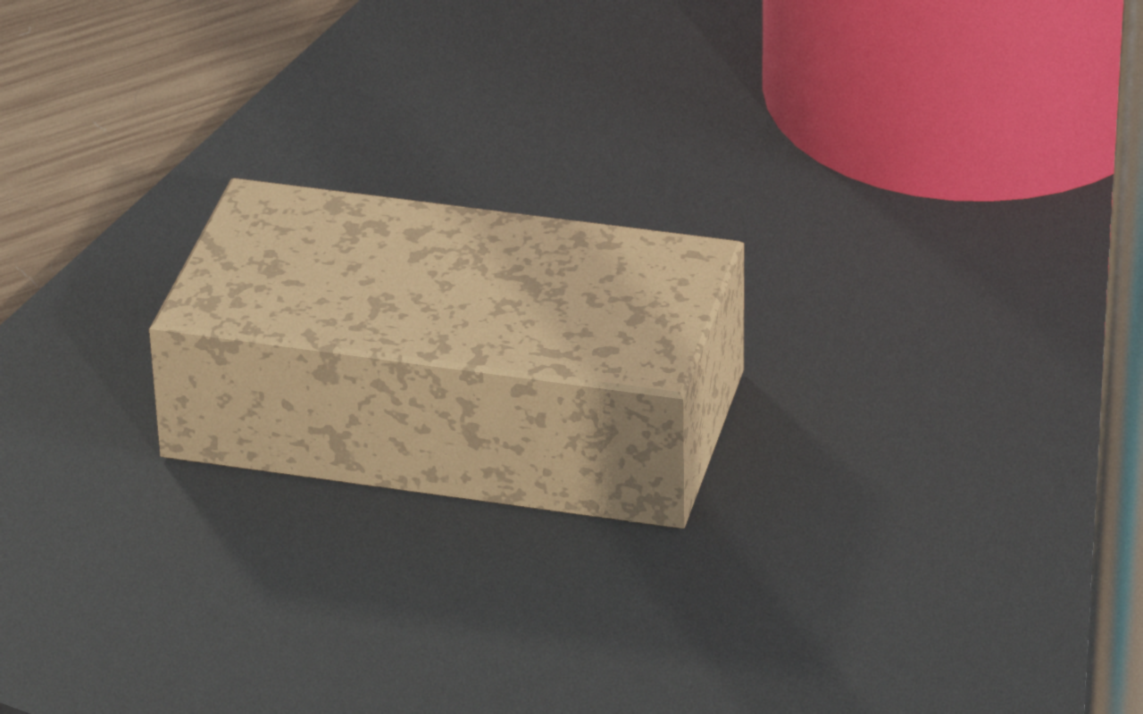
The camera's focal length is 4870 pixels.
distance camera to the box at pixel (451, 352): 32 inches
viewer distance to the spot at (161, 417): 33 inches
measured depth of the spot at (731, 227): 35 inches
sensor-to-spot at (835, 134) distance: 35 inches
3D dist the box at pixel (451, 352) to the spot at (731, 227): 4 inches
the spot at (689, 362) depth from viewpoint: 32 inches
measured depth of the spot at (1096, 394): 33 inches
